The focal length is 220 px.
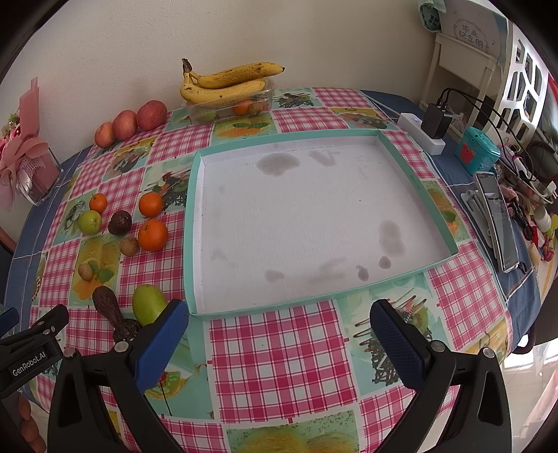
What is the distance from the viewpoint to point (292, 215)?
0.24m

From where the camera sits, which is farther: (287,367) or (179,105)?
(179,105)

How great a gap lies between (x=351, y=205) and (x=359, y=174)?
61mm

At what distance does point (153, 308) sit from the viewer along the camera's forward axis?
16.8 cm

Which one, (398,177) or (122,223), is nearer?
(122,223)

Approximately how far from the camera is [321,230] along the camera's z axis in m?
0.23

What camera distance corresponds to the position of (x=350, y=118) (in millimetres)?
354

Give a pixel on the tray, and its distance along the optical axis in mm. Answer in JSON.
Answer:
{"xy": [190, 223], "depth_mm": 222}

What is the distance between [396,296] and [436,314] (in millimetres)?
57

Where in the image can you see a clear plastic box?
[230,106]

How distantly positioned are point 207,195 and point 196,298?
0.455 feet

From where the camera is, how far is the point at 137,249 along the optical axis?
0.23 m

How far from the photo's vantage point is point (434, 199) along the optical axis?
25.8cm

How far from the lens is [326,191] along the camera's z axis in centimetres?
26.2

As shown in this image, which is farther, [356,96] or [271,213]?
[356,96]

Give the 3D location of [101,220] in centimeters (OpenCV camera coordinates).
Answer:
(-27.5, -3.0, 24.9)

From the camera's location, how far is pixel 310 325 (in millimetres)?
185

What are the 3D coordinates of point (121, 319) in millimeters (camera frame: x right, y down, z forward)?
(-171, 87, 176)

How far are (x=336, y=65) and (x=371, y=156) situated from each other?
34.7 centimetres
